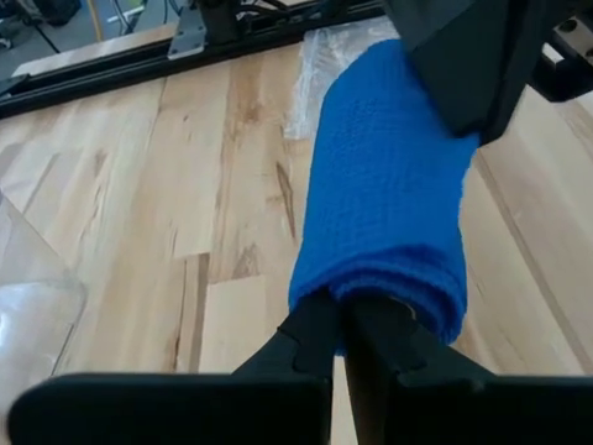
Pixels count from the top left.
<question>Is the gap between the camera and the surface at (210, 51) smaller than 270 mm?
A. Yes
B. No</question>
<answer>B.</answer>
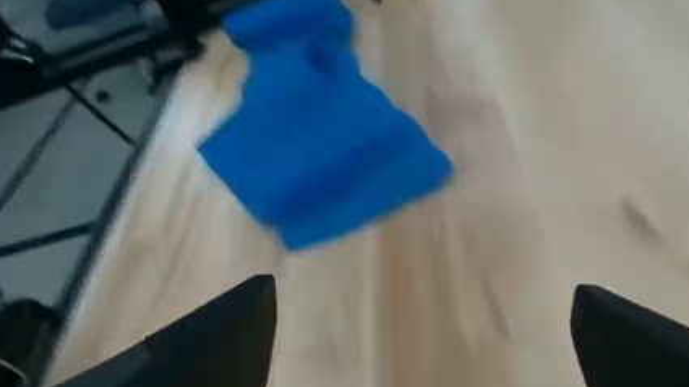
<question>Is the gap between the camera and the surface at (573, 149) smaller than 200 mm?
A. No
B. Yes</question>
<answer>A.</answer>
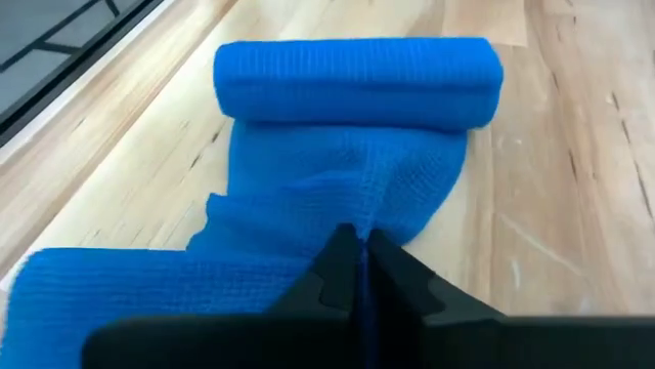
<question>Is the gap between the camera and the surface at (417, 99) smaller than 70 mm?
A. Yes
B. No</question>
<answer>B.</answer>
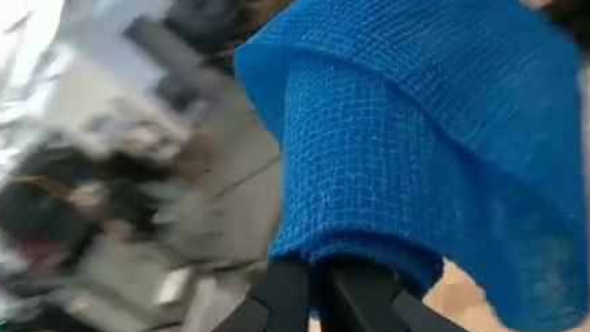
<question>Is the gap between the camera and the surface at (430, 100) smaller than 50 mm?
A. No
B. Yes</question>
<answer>A.</answer>
